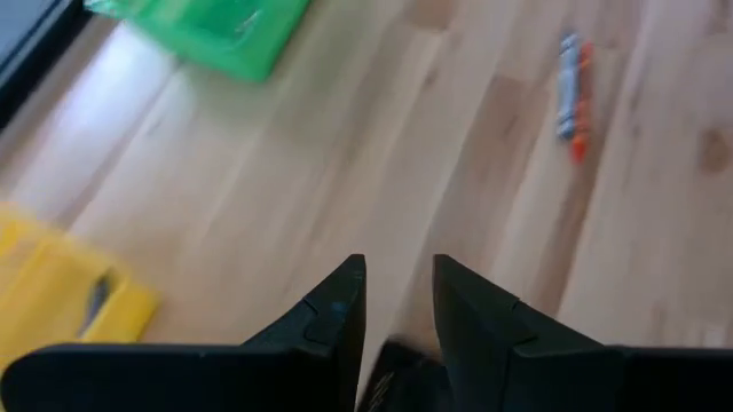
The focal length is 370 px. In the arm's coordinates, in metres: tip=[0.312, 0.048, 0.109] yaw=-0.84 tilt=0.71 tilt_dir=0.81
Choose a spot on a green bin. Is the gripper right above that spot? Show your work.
Green bin: at (247, 41)
Spot straight below the gripper: (399, 311)
Gap right in the image ≈ -0.088 m
Gap up in the image ≈ 0.155 m
Image right, in the arm's axes = (cos(yaw), sin(yaw)) = (cos(-0.84), sin(-0.84)) = (0.667, -0.745)
Image up, in the arm's axes = (-sin(yaw), cos(yaw)) = (0.745, 0.667)
Move = gap right · image right + gap up · image up = -0.088 · (0.667, -0.745) + 0.155 · (0.745, 0.667) = (0.057, 0.169) m
Target = tip + move = (0.312, 0.048) + (0.057, 0.169) = (0.369, 0.217) m
Distance to move = √(0.057² + 0.169²) = 0.178 m
Lined up (within 0.02 m)? 0.178 ≥ 0.02, so no
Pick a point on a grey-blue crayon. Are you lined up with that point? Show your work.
Grey-blue crayon: at (570, 41)
Spot straight below the gripper: (399, 311)
Gap right in the image ≈ 0.131 m
Gap up in the image ≈ 0.190 m
Image right, in the arm's axes = (cos(yaw), sin(yaw)) = (cos(-0.84), sin(-0.84)) = (0.667, -0.745)
Image up, in the arm's axes = (-sin(yaw), cos(yaw)) = (0.745, 0.667)
Move = gap right · image right + gap up · image up = 0.131 · (0.667, -0.745) + 0.190 · (0.745, 0.667) = (0.229, 0.029) m
Target = tip + move = (0.312, 0.048) + (0.229, 0.029) = (0.541, 0.077) m
Distance to move = √(0.229² + 0.029²) = 0.231 m
Lined up (within 0.02 m)? 0.231 ≥ 0.02, so no
